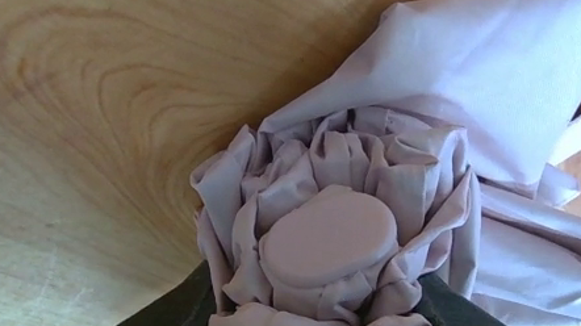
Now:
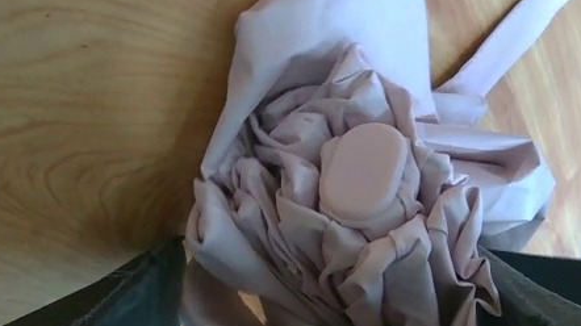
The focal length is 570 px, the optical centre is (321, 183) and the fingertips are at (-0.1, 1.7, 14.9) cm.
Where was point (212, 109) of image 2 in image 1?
[316, 73]
